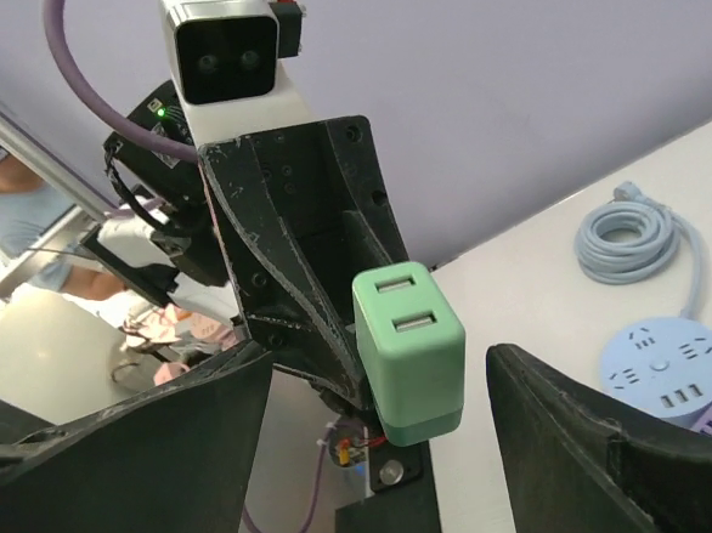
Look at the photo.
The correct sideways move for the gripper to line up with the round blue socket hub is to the right.
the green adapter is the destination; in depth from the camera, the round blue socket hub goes closer
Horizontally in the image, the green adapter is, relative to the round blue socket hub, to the left.
